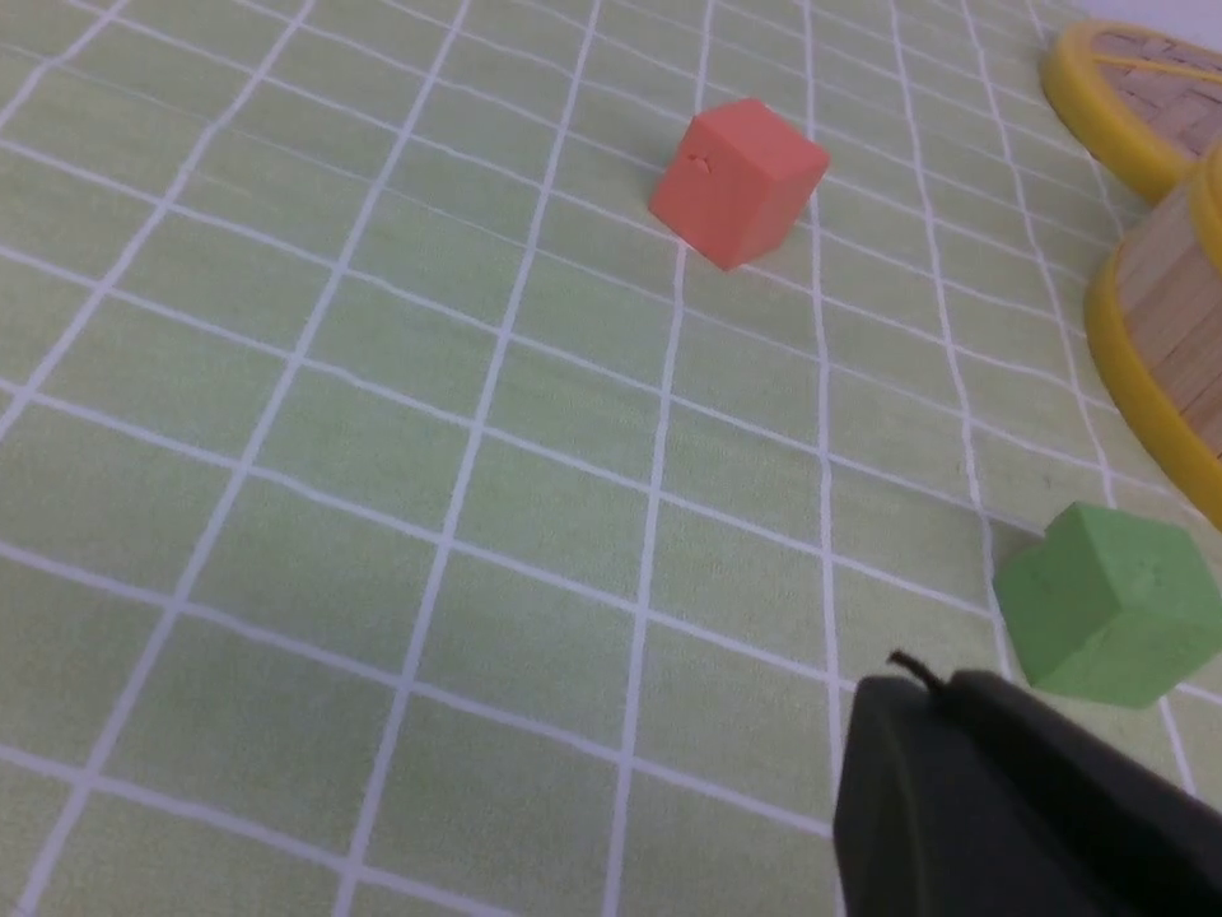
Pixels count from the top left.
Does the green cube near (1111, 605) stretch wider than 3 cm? yes
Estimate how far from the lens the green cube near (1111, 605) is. 27.3 cm
